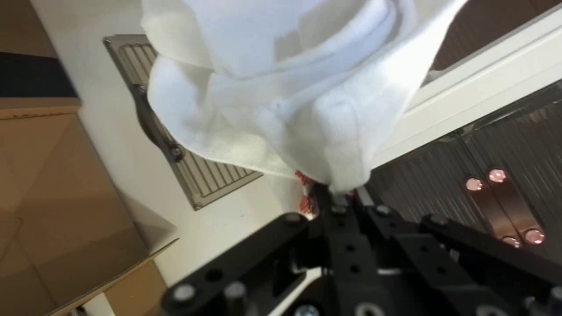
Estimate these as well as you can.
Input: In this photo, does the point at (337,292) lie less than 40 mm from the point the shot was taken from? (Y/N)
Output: N
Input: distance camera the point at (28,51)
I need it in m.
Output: 0.994 m
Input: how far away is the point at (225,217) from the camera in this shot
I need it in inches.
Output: 36.4 in
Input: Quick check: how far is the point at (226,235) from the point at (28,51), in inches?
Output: 32.8 in
